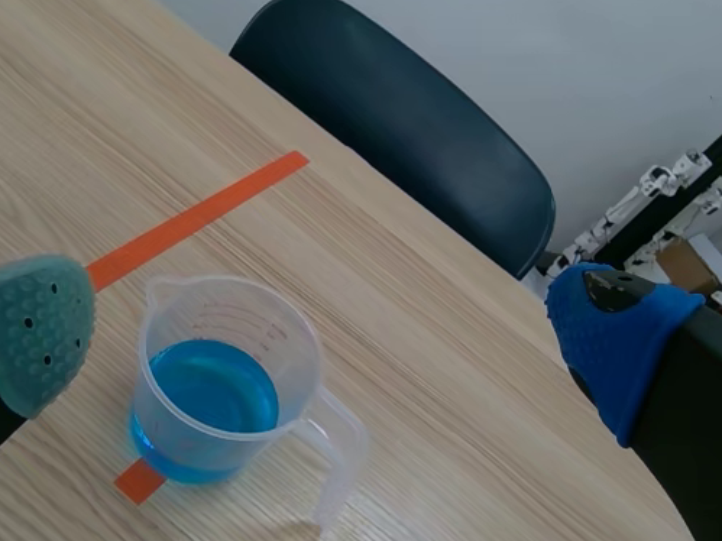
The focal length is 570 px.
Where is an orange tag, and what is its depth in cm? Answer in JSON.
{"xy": [139, 480], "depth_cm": 30.0}
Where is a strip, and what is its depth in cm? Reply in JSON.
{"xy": [145, 248], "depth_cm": 39.9}
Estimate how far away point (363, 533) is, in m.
0.340
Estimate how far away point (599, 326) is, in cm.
10.0
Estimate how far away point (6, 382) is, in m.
0.087
